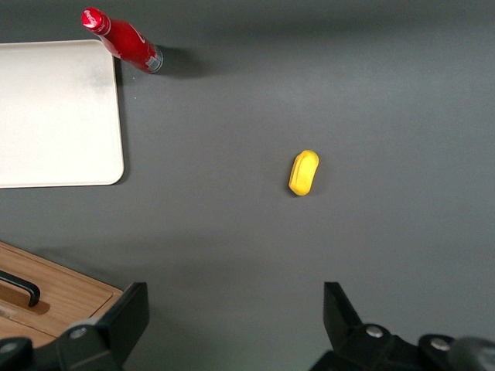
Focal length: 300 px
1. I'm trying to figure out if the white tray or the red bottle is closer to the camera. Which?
The red bottle.
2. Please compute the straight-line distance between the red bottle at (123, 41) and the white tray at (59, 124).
About 0.254 meters.
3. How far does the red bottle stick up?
About 0.182 meters.
